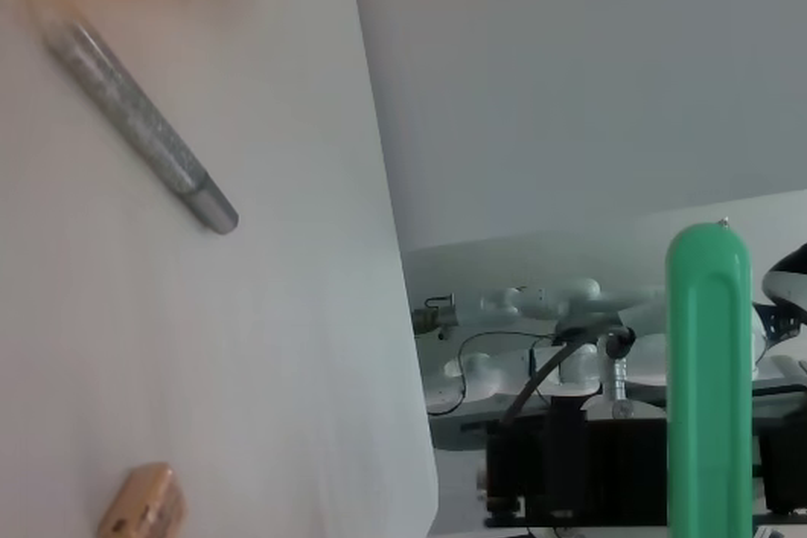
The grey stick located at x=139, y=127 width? 1.5 cm.
